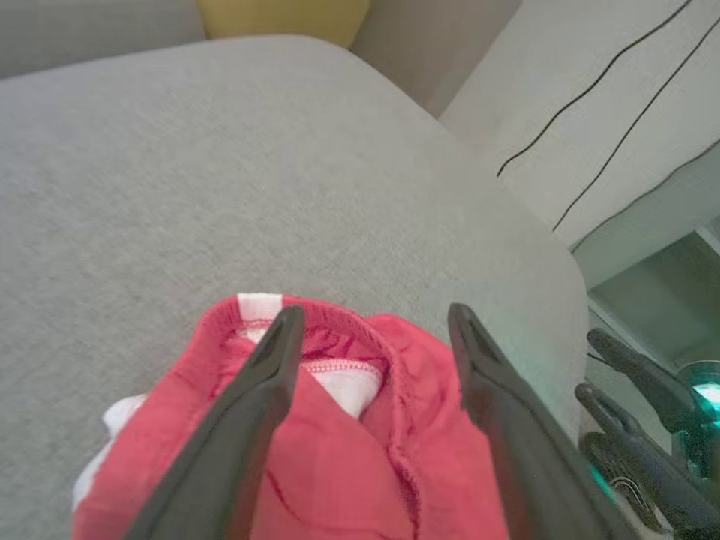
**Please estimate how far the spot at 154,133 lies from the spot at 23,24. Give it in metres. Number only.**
0.23

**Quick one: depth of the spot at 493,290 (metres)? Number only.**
0.35

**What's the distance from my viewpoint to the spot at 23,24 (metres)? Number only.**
0.35

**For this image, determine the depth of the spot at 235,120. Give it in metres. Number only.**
0.31

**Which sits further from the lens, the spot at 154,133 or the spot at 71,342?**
spot at 154,133

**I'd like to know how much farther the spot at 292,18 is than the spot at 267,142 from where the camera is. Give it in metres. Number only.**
0.28

